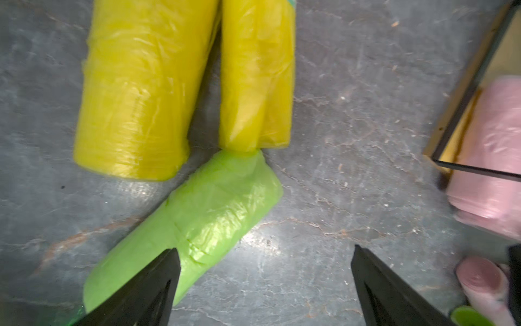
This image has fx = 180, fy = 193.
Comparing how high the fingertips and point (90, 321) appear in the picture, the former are higher.
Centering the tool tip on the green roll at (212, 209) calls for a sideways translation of 1.2 in to the left.
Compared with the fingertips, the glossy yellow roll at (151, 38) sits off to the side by 2.2 in to the left.
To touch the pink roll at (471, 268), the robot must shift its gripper 12.9 in to the right, 7.3 in down and 4.7 in forward.
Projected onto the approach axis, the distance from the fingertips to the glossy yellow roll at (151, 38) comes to 1.8 in.
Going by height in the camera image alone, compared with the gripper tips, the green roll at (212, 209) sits higher.
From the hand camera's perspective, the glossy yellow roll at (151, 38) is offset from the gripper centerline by 3.8 in up.
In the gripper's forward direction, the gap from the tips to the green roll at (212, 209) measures 1.0 in.
